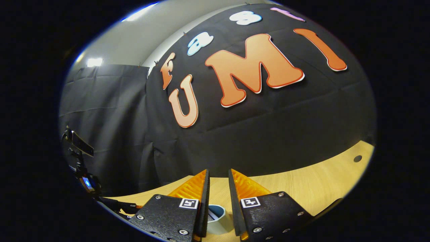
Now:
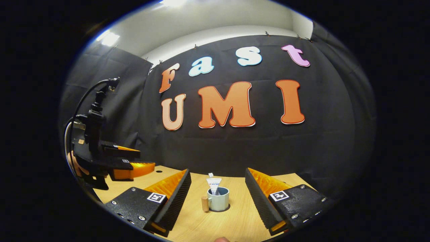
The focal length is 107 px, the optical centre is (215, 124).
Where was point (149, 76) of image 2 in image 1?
[148, 79]
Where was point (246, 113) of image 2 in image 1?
[284, 64]
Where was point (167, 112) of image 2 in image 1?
[177, 106]
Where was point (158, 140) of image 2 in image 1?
[177, 145]
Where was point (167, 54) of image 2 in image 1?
[161, 53]
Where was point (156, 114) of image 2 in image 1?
[167, 114]
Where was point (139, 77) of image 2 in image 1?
[137, 83]
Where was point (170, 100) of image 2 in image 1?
[176, 91]
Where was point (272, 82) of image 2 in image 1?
[290, 30]
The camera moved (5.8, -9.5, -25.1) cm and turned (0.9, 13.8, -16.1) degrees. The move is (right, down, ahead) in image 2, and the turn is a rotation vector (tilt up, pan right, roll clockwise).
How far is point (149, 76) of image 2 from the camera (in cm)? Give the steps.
Match in image 1: (148, 79)
Lens distortion: too large to triangulate
Depth by eye ≈ 97.8 cm
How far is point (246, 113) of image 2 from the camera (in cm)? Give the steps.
Match in image 1: (284, 64)
Lens distortion: too large to triangulate
Depth by eye ≈ 57.3 cm
